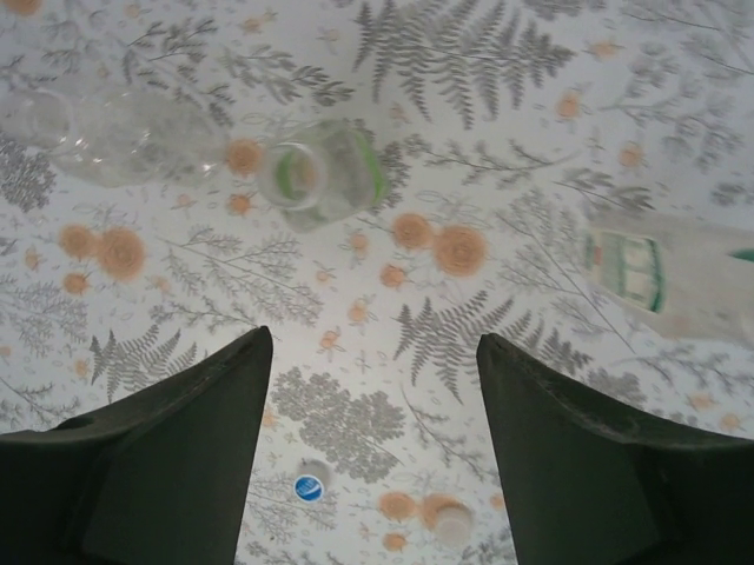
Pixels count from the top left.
Which way do we move the blue cap at pixel column 310, row 486 to line it up with the gripper, right or left in the photo?
Right
Is the labelled bottle at pixel column 654, row 277 sitting left or right of the blue cap at pixel column 310, row 486 in the photo?
Right
quick one: does the labelled bottle at pixel column 654, row 277 move right or left to get to the white cap at pixel column 451, row 518?
Left
